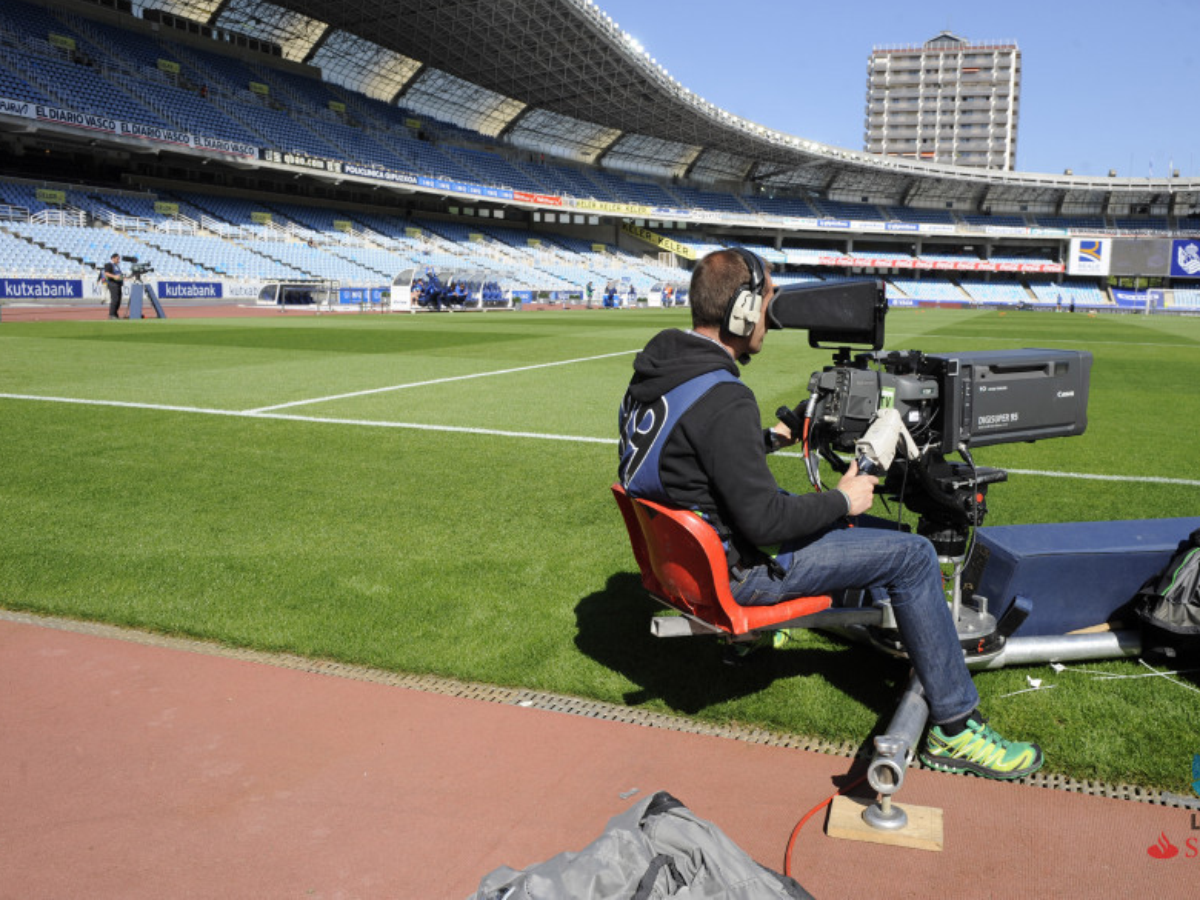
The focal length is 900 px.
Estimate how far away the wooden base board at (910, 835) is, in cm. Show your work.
Edge pixels: (828, 814), (942, 830)
Physical span: about 34.4 cm
Apparent span = sqrt((942 - 828)^2 + (830 - 814)^2) = 115 px
Depth = focal length * physical span / apparent span = 900 * 34.4 / 115 = 269.2 cm
